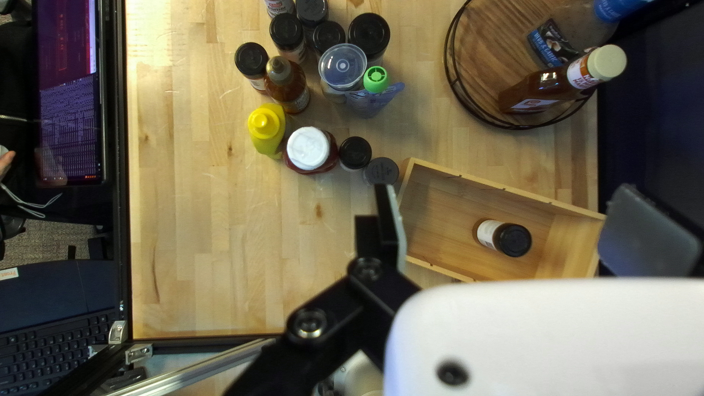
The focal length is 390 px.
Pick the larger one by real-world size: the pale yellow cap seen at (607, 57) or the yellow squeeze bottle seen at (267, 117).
The yellow squeeze bottle.
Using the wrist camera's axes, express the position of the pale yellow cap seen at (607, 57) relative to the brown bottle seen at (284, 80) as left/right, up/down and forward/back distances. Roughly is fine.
Right by 35 cm, up by 0 cm and back by 8 cm.
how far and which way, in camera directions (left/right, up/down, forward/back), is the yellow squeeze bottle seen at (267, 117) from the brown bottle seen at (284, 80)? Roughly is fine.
Left by 2 cm, down by 5 cm and forward by 0 cm.
